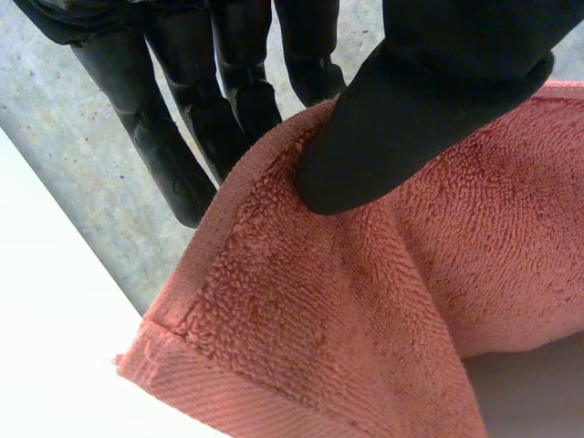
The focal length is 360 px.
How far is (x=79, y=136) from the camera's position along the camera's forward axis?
64.9 centimetres

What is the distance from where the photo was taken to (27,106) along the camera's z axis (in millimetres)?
643

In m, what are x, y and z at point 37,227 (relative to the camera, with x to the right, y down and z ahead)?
(-0.411, 0.009, 0.572)

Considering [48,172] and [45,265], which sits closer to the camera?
[45,265]

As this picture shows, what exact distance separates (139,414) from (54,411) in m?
0.129

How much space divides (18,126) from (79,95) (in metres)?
0.125

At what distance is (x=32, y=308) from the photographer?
461mm

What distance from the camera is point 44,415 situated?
1.248 ft

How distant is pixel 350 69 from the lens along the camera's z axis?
65.7cm

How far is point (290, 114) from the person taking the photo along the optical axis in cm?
66.1

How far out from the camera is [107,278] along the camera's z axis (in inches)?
25.14

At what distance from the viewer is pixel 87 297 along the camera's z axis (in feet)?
1.838

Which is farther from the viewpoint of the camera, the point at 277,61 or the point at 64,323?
the point at 277,61

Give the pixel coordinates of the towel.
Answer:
(365,311)

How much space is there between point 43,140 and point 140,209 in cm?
21.4

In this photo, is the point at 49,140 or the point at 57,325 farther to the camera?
the point at 49,140

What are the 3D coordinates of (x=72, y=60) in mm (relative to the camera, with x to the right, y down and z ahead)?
(-398, -292, 641)

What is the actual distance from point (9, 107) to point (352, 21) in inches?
25.30
